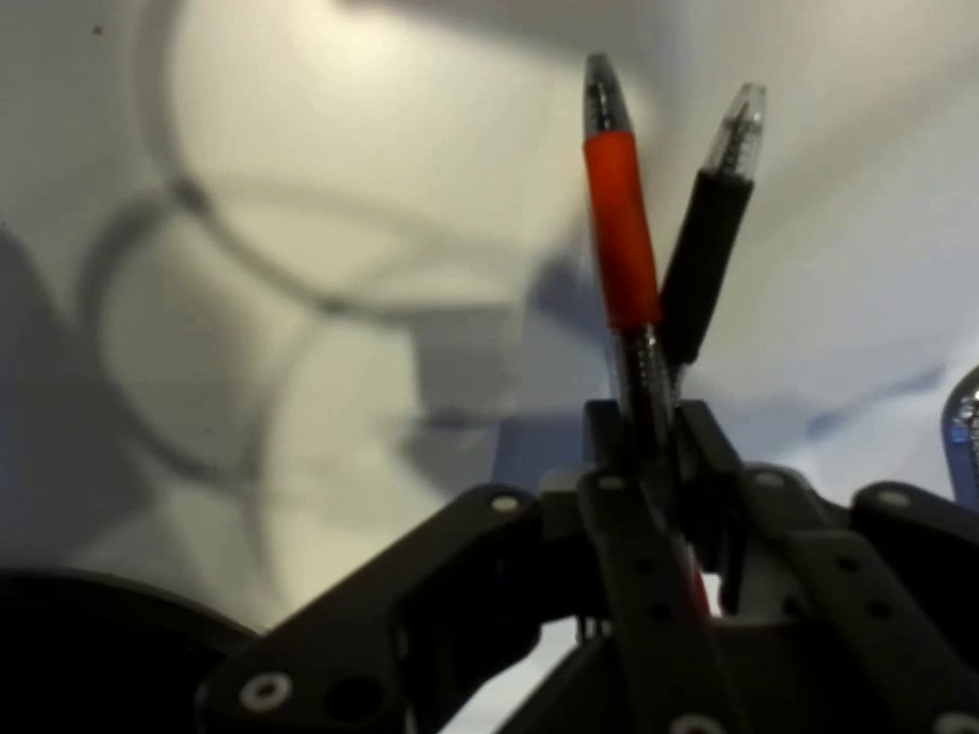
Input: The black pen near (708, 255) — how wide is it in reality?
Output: 0.011 metres
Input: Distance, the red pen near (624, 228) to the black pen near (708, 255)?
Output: 0.019 metres
